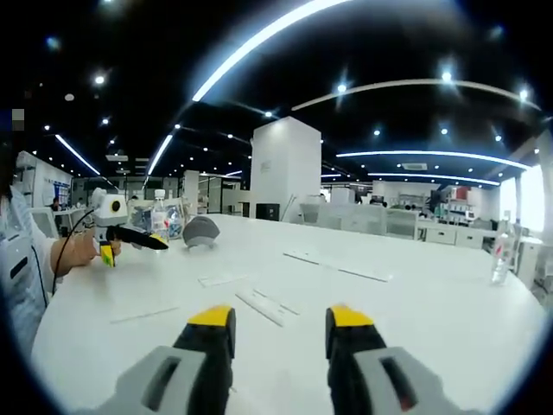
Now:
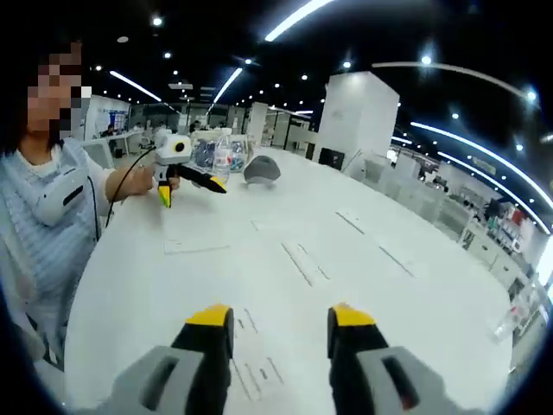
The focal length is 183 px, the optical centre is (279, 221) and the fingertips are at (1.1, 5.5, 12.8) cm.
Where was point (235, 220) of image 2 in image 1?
[181, 281]
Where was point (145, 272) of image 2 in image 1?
[93, 343]
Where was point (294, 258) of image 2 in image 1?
[252, 304]
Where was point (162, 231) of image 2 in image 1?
[108, 301]
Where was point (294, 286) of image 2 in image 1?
[260, 331]
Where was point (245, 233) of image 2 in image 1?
[193, 291]
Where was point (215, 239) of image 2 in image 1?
[162, 302]
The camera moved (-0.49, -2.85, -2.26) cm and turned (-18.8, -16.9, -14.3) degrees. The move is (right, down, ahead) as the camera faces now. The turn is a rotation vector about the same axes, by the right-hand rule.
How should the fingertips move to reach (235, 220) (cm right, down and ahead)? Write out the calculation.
In image 1: (181, 281)
Lens distortion: too large to triangulate
Depth by eye ≈ 36.0 cm
Right of the camera = (x - centre x) × depth / focal length = (235 - 279) × 36.0 / 183 = -8.7 cm
Down from the camera = (y - centre y) × depth / focal length = (220 - 221) × 36.0 / 183 = -0.2 cm
From the fingertips = (right, down, depth) - fingertips = (-8.7, -0.2, 36.0) - (1.1, 5.5, 12.8) = (-9.8, -5.7, 23.2) cm
Between the fingers? no
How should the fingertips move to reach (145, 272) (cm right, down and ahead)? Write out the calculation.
In image 1: (93, 343)
Lens distortion: too large to triangulate
Depth by eye ≈ 18.8 cm
Right of the camera ≈ -17.7 cm
Down from the camera ≈ 6.8 cm
From the fingertips = (right, down, depth) - fingertips = (-17.7, 6.8, 18.8) - (1.1, 5.5, 12.8) = (-18.8, 1.3, 6.0) cm
Between the fingers? no
